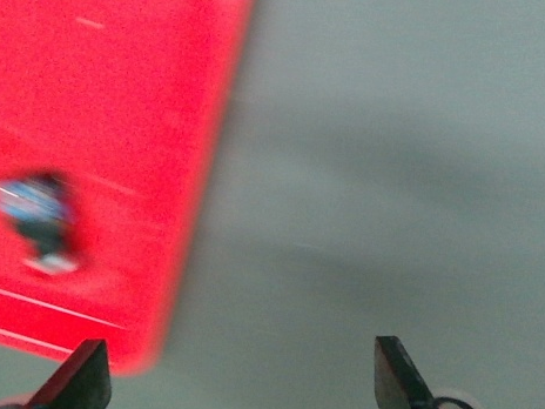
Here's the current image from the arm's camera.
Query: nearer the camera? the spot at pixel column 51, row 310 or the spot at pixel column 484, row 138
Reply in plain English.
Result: Depth-wise, of the spot at pixel column 51, row 310 and the spot at pixel column 484, row 138, the nearer is the spot at pixel column 484, row 138.
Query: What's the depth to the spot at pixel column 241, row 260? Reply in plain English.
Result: The estimated depth of the spot at pixel column 241, row 260 from the camera is 336 mm.
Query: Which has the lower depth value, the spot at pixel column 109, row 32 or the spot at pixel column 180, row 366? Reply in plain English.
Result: Looking at the spot at pixel column 109, row 32 and the spot at pixel column 180, row 366, the camera sits closer to the spot at pixel column 109, row 32.
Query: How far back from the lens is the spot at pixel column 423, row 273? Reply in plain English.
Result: The spot at pixel column 423, row 273 is at a depth of 330 mm.
